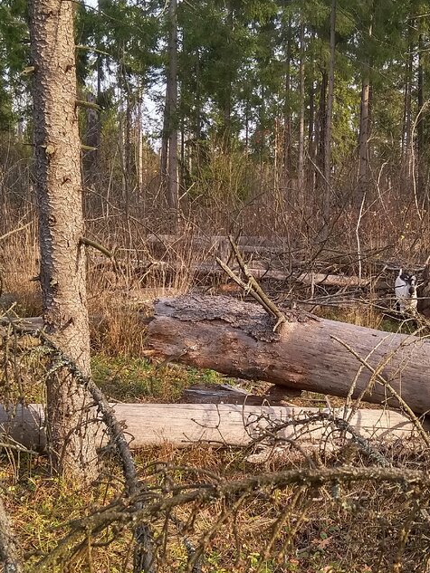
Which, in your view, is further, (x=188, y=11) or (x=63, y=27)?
(x=188, y=11)

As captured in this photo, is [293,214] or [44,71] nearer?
[44,71]

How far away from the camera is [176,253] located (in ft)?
32.3

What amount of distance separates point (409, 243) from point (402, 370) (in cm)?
699

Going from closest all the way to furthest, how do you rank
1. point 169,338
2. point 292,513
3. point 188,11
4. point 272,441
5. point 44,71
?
point 292,513, point 272,441, point 44,71, point 169,338, point 188,11

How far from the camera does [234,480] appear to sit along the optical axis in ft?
4.50

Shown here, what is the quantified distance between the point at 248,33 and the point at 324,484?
2052cm

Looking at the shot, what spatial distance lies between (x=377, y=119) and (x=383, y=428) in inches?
1000

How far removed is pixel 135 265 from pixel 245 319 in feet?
13.7

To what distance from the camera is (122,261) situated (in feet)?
30.5

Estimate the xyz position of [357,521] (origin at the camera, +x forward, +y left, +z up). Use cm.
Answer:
(222, -48, -80)

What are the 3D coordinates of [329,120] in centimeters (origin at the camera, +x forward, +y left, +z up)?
(1933, -330, 471)

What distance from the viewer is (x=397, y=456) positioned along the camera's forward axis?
14.4 ft

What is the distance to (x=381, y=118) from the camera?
92.7 feet

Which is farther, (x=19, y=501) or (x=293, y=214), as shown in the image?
(x=293, y=214)

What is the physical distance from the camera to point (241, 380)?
7031 millimetres

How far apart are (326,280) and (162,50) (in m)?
13.0

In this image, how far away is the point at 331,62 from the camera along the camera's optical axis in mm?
19729

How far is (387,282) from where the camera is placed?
33.7ft

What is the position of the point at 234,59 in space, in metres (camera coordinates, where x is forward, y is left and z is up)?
(20.19, -0.63, 6.61)

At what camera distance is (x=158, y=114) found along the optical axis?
22.7 meters

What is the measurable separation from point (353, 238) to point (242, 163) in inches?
251

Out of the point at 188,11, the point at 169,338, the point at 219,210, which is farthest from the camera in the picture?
the point at 188,11
